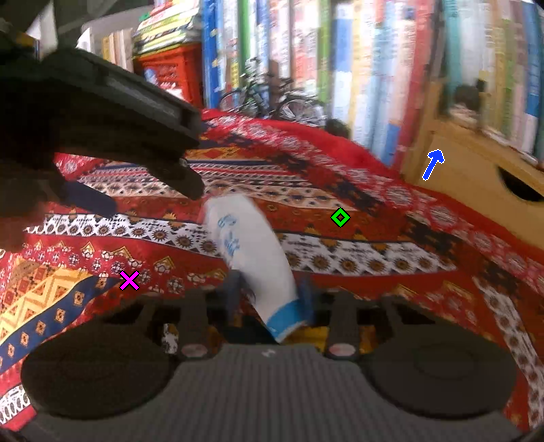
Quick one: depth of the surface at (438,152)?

Around 8.5 inches.

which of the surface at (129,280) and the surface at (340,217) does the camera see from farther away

The surface at (340,217) is further.

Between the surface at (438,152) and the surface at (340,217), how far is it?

Straight line: 5.1 inches.

